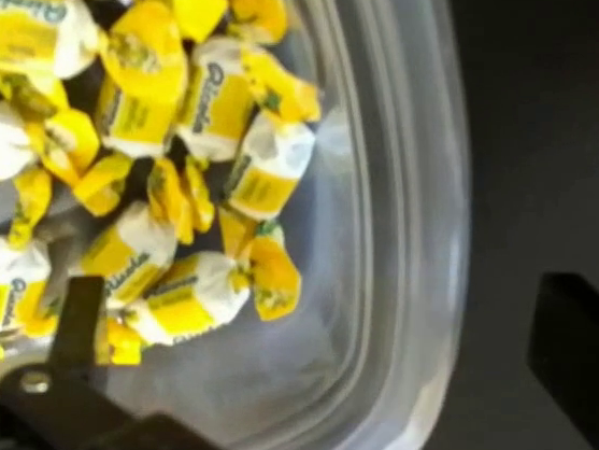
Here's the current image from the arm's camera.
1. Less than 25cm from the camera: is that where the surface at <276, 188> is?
yes
